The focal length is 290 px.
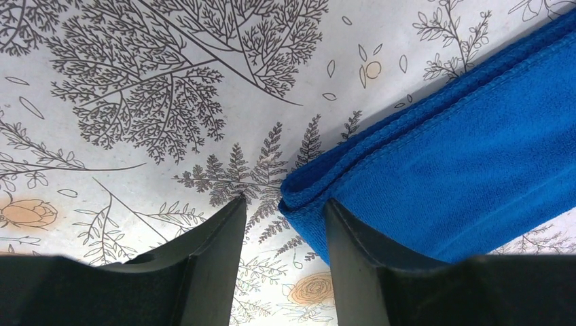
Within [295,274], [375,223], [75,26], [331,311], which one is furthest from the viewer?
[331,311]

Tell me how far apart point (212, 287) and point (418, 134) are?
11.1 cm

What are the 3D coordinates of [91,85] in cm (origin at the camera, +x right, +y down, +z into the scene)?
(-7.0, -2.8, 10.3)

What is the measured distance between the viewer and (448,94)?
0.14 metres

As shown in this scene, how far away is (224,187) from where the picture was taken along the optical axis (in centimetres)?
14.2

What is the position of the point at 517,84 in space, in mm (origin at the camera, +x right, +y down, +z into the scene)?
(107, -38, 135)

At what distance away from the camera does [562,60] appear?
0.13m

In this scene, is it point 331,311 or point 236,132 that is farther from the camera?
point 331,311

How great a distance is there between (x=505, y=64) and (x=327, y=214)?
0.11m

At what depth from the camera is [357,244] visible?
87 millimetres

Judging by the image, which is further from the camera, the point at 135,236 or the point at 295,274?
the point at 295,274

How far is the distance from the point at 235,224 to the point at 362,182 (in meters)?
0.07

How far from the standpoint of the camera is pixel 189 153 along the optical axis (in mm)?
127

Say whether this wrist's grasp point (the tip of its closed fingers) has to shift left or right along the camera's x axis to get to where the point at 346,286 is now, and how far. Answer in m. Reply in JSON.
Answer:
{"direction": "right", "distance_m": 0.021}

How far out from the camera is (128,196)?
0.13 meters

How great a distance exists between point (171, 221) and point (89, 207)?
0.118ft

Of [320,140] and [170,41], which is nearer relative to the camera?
[170,41]

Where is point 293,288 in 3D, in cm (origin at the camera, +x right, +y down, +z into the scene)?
(0.3, 8.7, 20.6)

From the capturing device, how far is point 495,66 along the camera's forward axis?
0.13 m

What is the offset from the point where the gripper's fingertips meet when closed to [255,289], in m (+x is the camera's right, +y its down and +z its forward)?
(-0.020, 0.064, 0.047)

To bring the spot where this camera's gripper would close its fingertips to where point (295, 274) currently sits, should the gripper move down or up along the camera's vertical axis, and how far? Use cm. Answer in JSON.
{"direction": "down", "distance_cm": 5.4}

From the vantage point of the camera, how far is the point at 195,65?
10.7cm

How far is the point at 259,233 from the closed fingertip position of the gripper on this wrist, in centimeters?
2.9

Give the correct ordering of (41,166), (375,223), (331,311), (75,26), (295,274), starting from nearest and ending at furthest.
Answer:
(75,26)
(41,166)
(375,223)
(295,274)
(331,311)

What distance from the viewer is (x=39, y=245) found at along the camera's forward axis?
0.446 ft

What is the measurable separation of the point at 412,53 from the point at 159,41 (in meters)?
0.10

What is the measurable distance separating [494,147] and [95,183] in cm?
19.5
